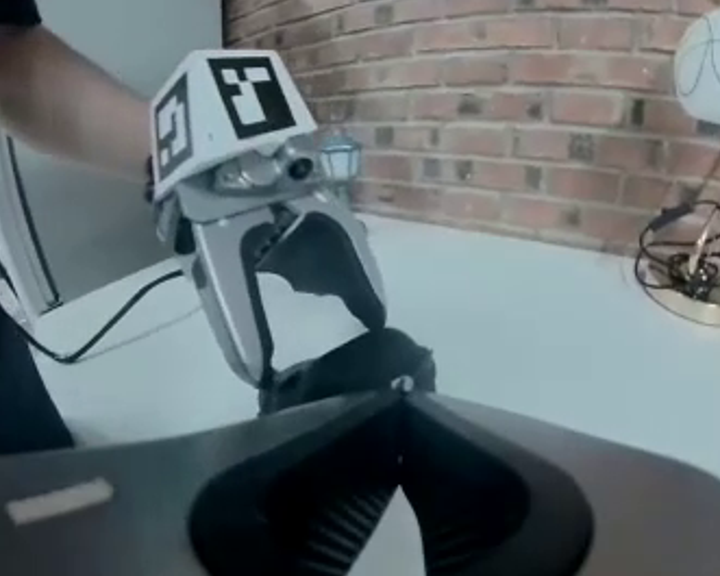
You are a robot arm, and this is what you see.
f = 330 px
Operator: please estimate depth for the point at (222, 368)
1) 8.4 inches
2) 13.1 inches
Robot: 2) 13.1 inches
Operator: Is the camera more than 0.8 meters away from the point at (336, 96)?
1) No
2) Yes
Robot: 1) No
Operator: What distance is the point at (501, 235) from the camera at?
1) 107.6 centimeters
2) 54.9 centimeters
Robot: 2) 54.9 centimeters
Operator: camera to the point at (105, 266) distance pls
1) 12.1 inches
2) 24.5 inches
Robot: 2) 24.5 inches
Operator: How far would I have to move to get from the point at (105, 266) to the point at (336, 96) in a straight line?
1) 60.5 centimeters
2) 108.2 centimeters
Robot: 1) 60.5 centimeters
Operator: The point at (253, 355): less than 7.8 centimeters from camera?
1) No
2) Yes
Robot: 1) No
